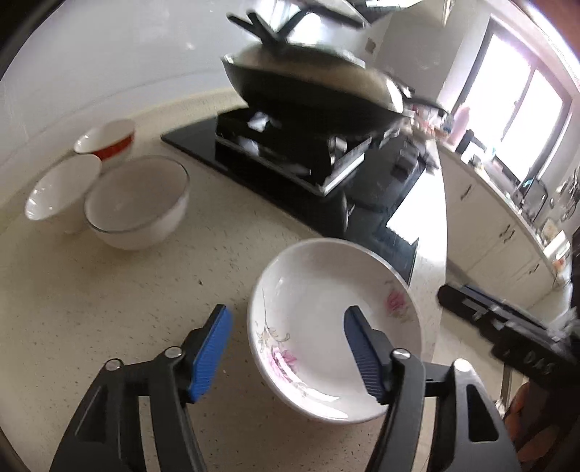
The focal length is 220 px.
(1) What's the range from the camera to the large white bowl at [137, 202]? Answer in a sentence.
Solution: That's 20.8 cm.
